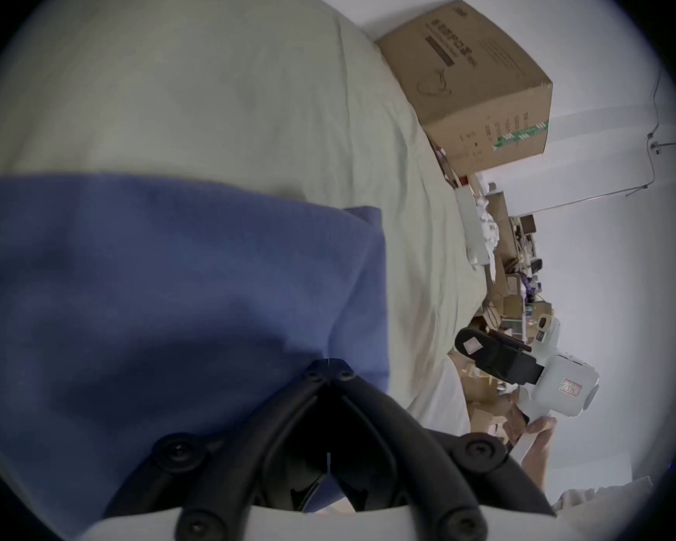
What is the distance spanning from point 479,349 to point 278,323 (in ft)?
0.810

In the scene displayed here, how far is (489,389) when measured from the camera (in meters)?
1.669

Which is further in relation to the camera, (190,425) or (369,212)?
(369,212)

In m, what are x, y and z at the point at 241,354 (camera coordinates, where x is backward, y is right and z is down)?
(-0.099, -0.049, 0.043)

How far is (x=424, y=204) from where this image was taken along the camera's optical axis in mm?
357

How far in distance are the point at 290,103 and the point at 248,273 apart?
0.162 metres

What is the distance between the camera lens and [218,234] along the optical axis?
0.096 metres

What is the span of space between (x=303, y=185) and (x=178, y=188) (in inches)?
3.61

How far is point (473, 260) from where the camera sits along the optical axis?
1.998 ft

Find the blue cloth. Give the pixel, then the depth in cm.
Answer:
(158, 286), 7.5 cm

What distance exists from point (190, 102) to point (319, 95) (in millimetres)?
153

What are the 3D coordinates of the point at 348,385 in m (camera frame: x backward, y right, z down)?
(-0.082, 0.005, 0.047)

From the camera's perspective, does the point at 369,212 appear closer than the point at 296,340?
No

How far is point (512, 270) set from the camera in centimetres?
128.7

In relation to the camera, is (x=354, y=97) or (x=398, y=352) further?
(x=354, y=97)

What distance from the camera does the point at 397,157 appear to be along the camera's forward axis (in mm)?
308

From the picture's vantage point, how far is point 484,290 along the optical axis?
2.588 feet

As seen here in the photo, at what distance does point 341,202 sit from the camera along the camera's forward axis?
183mm
